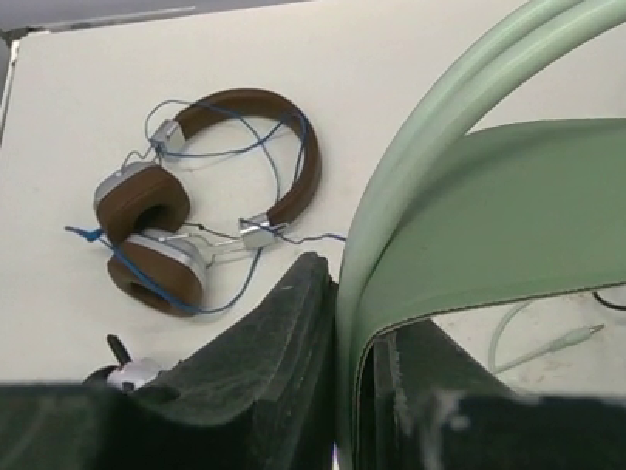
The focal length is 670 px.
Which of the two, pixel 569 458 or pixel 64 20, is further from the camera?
pixel 64 20

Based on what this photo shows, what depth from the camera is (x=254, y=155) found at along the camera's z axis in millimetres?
629

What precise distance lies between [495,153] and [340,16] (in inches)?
23.64

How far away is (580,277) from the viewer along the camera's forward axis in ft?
0.33

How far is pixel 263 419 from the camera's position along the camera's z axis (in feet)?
0.21

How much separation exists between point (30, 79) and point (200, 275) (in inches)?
12.85

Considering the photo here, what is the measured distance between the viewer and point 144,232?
547mm

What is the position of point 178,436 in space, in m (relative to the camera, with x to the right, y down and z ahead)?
(-0.008, 0.013, 0.044)

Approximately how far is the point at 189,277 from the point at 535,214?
1.475ft

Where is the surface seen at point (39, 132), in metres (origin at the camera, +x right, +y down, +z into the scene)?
(-0.269, -0.103, 0.684)

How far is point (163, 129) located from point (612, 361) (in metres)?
0.43

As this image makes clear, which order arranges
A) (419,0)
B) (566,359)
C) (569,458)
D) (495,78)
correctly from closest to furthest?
1. (569,458)
2. (495,78)
3. (566,359)
4. (419,0)

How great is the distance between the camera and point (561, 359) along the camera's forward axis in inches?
20.15

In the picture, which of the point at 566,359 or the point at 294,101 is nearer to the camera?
the point at 566,359

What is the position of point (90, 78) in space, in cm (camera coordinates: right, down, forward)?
(-22.7, -16.2, 70.1)

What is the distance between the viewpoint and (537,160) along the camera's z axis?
117 millimetres

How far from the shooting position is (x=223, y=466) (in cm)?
4.9

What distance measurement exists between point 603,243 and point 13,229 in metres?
0.63

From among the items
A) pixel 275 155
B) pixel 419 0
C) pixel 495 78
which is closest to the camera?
pixel 495 78

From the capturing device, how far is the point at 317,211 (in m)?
0.60

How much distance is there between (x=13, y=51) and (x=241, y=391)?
29.86 inches

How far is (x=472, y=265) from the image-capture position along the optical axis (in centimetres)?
10.4

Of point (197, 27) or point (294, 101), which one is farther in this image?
point (197, 27)
